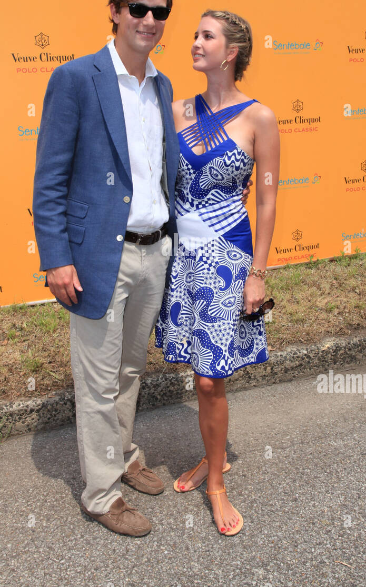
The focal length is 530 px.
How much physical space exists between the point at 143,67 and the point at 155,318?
1.16 meters

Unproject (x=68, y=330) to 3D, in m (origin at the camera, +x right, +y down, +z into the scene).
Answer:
(-0.86, 0.28, 4.03)

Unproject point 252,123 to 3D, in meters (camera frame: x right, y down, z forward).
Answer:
(0.31, -0.77, 2.36)

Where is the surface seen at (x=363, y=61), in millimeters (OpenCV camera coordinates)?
(1821, -2348, 5256)

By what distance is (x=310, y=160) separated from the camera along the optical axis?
529cm

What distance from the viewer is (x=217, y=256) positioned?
7.91 ft

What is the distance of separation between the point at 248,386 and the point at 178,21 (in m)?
3.17

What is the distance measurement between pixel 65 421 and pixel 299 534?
5.08ft

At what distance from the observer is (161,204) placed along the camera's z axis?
2.39 metres

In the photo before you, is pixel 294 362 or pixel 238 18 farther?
pixel 294 362

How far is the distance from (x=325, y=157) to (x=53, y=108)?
3838mm

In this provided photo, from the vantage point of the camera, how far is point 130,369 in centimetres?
265

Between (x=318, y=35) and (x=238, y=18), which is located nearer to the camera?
(x=238, y=18)

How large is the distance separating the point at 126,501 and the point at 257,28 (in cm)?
422

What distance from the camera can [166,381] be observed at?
11.5 ft

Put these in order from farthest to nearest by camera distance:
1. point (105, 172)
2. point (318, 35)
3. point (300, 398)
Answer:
point (318, 35) > point (300, 398) > point (105, 172)

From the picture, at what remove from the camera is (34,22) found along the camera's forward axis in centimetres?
421

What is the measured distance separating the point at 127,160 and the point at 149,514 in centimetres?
166

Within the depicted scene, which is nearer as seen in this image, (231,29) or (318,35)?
(231,29)

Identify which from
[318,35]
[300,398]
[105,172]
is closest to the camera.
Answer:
[105,172]

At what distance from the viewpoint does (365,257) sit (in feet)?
18.1

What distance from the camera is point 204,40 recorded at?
2.37 meters

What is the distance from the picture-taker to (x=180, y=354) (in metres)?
2.53
